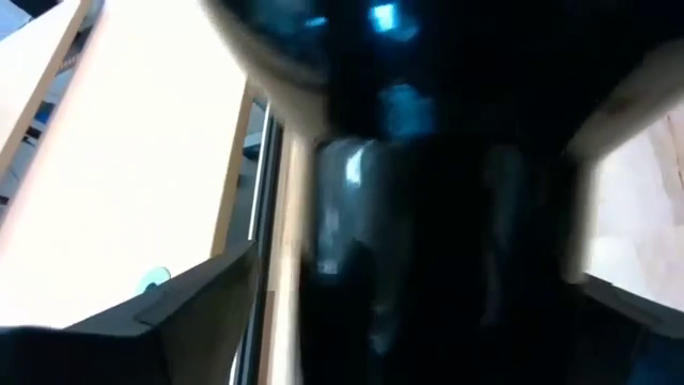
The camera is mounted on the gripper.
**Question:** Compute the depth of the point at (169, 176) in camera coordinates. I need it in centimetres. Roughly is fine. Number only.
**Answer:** 63

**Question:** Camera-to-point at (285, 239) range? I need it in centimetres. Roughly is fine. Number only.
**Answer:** 47

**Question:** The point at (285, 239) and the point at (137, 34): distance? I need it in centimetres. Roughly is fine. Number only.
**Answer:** 88

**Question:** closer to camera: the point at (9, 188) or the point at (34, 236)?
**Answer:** point at (34, 236)

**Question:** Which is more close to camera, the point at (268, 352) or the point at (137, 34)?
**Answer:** point at (268, 352)

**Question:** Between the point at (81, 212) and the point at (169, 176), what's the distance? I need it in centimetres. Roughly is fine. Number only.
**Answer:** 25

